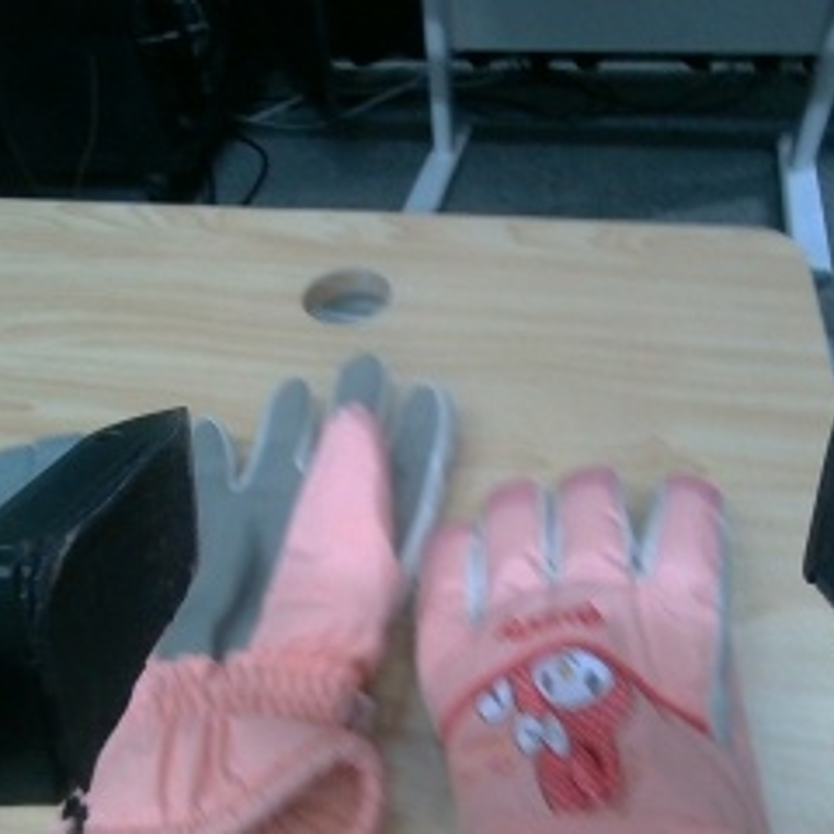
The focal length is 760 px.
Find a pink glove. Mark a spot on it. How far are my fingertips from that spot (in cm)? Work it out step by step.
Where the fingertips would meet: pixel (485, 474), depth ≈ 11.2 cm
Pink glove: pixel (571, 634), depth ≈ 21.8 cm
Forward = object depth − fingertip depth = 21.8 − 11.2 = 10.6 cm
Right of the fingertips ≈ 3.4 cm
Down from the fingertips ≈ 5.4 cm
Straight-line distance = √(forward² + right² + down²) = √(10.6² + 3.4² + 5.4²) = 12.4 cm
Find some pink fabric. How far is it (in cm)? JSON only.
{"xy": [234, 755], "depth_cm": 20.6}
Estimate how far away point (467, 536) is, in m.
0.28
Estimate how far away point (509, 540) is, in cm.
26.4
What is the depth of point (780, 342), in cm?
36.7
